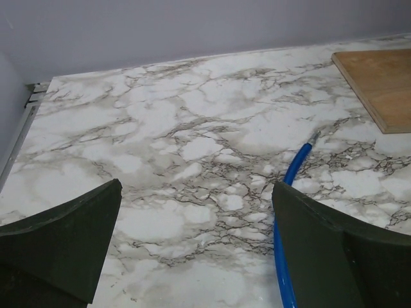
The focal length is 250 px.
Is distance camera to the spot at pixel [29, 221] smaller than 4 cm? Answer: no
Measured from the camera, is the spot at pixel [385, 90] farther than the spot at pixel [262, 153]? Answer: yes
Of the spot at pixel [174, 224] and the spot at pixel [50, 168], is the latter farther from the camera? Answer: yes
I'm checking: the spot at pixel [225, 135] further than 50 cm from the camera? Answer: no
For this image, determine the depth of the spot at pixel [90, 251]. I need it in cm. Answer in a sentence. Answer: Its depth is about 11.1 cm.
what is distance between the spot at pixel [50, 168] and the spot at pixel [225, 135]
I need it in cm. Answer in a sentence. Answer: The distance is about 25.0 cm.
